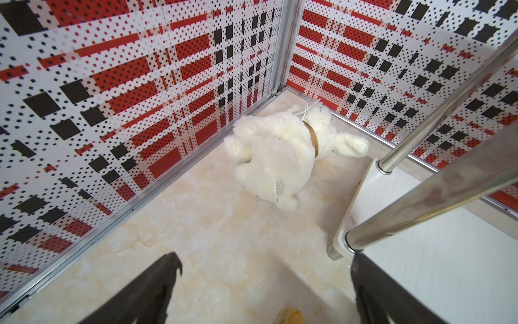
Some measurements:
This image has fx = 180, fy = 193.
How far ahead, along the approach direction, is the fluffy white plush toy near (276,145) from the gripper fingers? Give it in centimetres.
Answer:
18.6
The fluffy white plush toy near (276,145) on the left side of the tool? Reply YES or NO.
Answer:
NO
